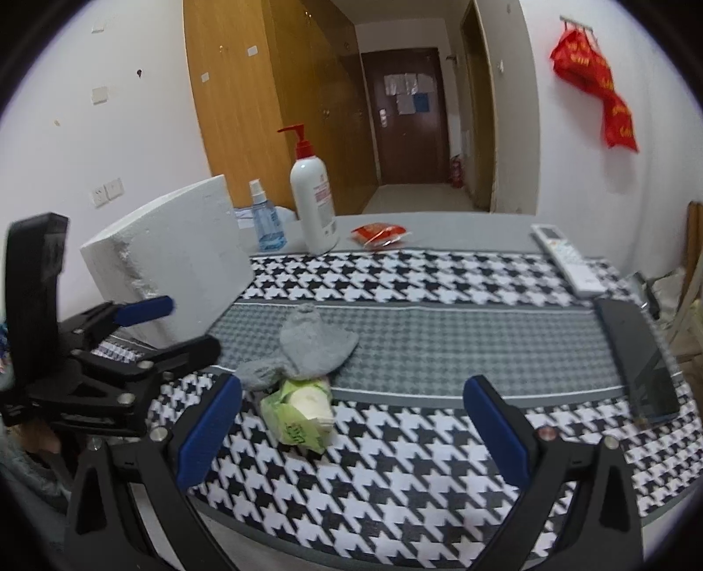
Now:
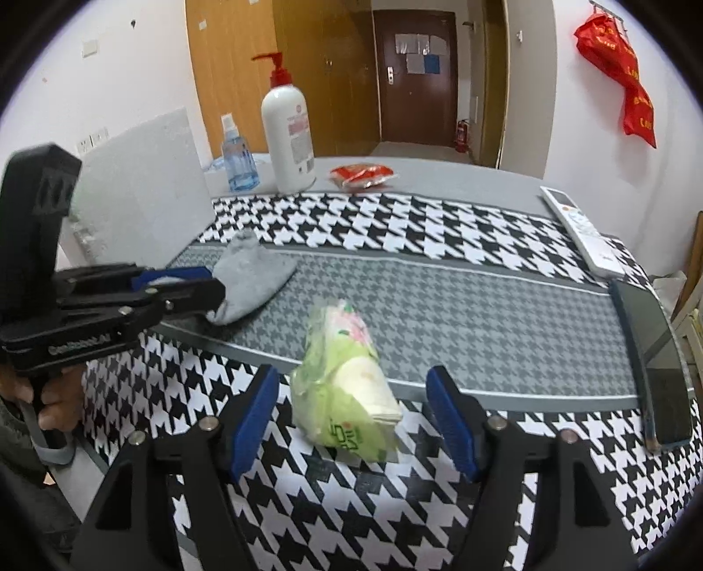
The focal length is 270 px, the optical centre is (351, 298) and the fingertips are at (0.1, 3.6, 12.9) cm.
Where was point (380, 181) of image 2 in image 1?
[396, 239]
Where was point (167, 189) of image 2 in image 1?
[214, 252]
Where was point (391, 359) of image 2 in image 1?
[426, 382]
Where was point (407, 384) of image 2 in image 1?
[440, 397]
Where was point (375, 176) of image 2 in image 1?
[392, 235]
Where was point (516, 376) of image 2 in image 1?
[518, 383]
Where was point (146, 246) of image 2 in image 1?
[199, 302]
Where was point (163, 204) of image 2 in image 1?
[209, 263]
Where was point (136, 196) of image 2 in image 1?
[189, 259]
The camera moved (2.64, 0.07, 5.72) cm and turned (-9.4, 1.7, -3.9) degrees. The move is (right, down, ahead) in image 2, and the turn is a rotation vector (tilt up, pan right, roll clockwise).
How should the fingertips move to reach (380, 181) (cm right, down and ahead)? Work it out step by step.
Match in image 1: (396, 239)
Lens distortion: small
Corrected for the turn = (396, 239) rotated by (9.4, -1.7, 3.9) degrees = (395, 194)
Shift in x = 395 − 380 = 15 px
Pixels from centre = 395 − 351 = 44 px
Depth = (focal length × move right − pixels from centre × move ahead) ÷ shift = (270 × 2.64 − 44 × 5.72) ÷ 15 = (712.8 − 251.68) ÷ 15 = 461.12 ÷ 15 = 30.7 cm
Right of the camera ≈ 3.5 cm
Down from the camera ≈ -14.4 cm
Offset = (right, down, depth) − fingertips = (3.5, -14.4, 30.7) − (0.1, 3.6, 12.9) = (3.4, -18.0, 17.8) cm
Between the fingers? no
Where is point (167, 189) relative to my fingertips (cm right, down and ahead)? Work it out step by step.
Match in image 1: (214, 252)
Lens distortion: too large to triangulate
Estimated depth ≈ 21.9 cm
Right of the camera ≈ -19.6 cm
Down from the camera ≈ -11.7 cm
Offset = (right, down, depth) − fingertips = (-19.6, -11.7, 21.9) − (0.1, 3.6, 12.9) = (-19.7, -15.3, 9.0) cm
Between the fingers? no
